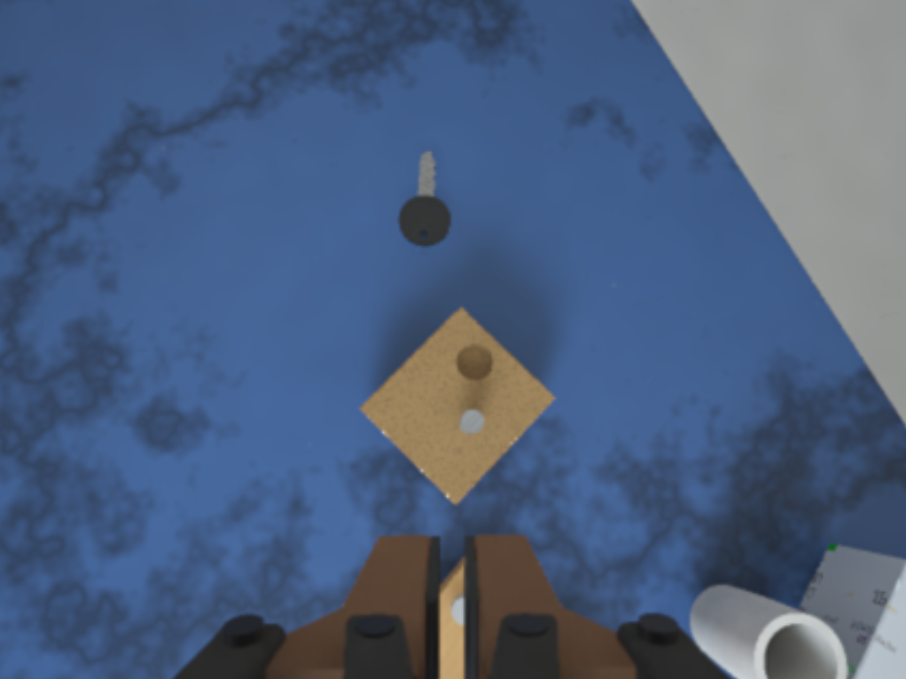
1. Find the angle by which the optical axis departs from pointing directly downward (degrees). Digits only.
11
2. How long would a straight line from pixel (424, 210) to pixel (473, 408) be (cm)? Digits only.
11
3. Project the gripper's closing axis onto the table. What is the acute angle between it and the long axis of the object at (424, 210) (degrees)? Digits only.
74
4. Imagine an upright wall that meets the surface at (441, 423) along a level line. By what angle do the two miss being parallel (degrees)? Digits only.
90
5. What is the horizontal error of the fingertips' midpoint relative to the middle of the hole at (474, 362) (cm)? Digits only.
7
